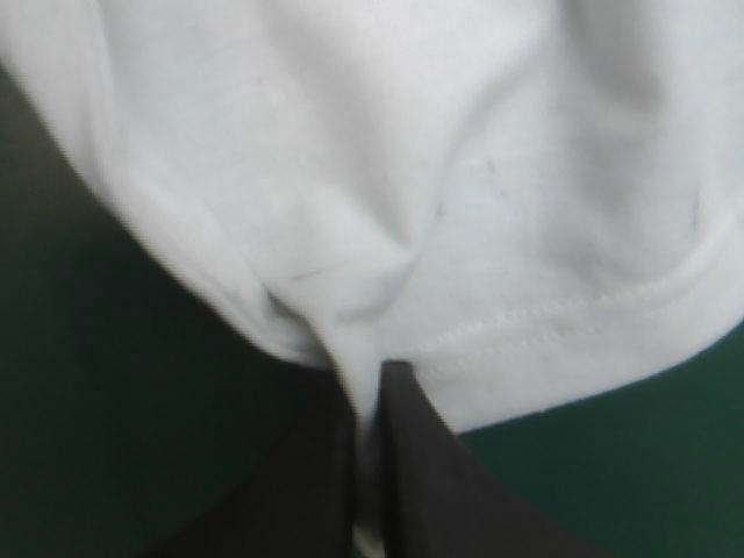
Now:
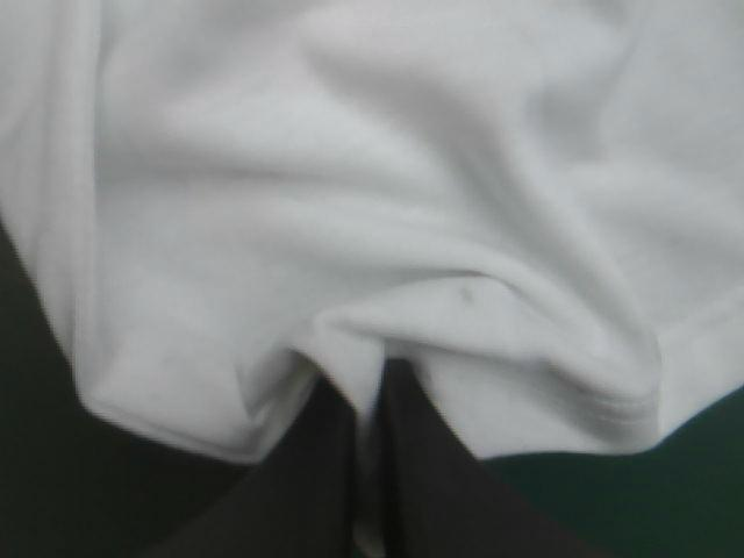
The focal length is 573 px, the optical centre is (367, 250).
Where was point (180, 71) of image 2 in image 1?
out of view
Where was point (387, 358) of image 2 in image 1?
moved
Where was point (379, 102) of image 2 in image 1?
out of view
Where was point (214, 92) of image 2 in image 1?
out of view
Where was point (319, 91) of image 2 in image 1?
out of view
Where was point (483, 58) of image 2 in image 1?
out of view
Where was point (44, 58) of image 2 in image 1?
out of view
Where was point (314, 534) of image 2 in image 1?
on the gripper
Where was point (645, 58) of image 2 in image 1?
out of view
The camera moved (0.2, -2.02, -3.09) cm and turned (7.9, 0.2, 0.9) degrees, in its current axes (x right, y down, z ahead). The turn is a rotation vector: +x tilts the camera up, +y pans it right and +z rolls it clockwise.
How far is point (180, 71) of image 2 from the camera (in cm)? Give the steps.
In image 1: out of view, so can't triangulate
Depth ~ 10.6 cm
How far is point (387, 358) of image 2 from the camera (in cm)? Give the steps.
In image 1: it moved, so can't triangulate
Depth ~ 11.5 cm
